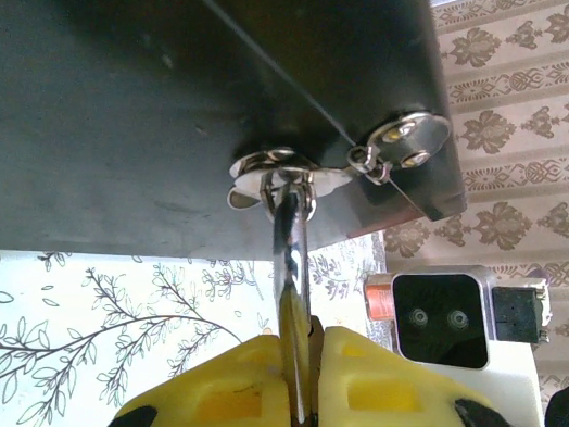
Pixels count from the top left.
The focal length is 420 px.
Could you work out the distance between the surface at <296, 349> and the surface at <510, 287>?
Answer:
~0.149 meters
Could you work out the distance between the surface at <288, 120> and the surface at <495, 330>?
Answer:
~0.158 meters
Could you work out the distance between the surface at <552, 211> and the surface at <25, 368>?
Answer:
~0.621 meters
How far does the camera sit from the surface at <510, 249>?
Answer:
~0.573 meters
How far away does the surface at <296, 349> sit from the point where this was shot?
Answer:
~0.070 meters
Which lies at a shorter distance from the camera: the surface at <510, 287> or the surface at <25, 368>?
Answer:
The surface at <25, 368>
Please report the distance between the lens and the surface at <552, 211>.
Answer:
~0.560 meters
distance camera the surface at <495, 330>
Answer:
~0.181 meters
